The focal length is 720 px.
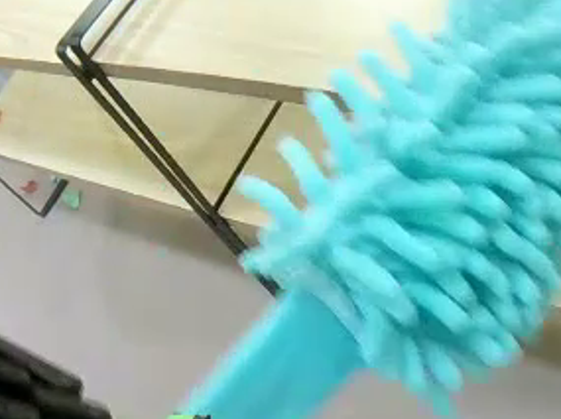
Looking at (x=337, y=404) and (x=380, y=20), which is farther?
(x=337, y=404)

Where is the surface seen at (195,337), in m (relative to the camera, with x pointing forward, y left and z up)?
(0.782, 0.095, -0.140)

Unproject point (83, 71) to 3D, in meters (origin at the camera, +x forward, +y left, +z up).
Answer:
(0.428, 0.122, 0.085)

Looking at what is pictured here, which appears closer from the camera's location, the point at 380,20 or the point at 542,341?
the point at 380,20

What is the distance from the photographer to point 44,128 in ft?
2.494

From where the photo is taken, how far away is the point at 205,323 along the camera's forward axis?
0.786 m

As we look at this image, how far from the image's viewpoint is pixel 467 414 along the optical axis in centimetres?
57.4

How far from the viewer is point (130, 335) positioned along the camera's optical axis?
83.5 centimetres

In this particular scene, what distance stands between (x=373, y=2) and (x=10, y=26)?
0.291 m

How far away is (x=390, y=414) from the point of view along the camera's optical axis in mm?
611

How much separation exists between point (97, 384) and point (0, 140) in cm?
30.4

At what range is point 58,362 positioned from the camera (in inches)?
34.36

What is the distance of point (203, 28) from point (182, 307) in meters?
0.466

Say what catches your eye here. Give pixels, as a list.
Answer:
- duster (546, 187)

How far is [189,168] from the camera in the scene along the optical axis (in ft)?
2.142

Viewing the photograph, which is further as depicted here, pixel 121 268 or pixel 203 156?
pixel 121 268

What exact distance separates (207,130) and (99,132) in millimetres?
114

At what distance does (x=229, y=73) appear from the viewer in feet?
1.251
